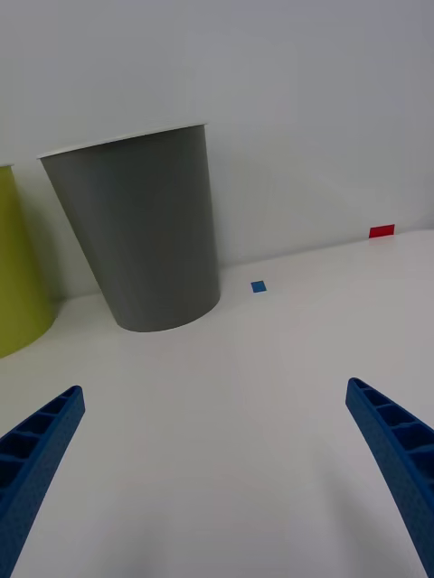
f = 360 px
Input: What's the length of the vector from the gray bin at [149, 235] to the white table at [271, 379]?
[A] 0.36 m
[B] 0.11 m
[C] 0.20 m
[D] 0.66 m
Output: [C]
Input: Ignore everything else; how wide is the gray bin at [149, 235]?
[A] 0.17 m
[B] 0.32 m
Output: [A]
Input: The gray bin at [149, 235] — depth?
[A] 0.62 m
[B] 0.39 m
[C] 0.97 m
Output: [B]
Input: Say which is nearer to the lens: the light green bin at [18, 271] or the white table.
[A] the white table
[B] the light green bin
Output: [A]
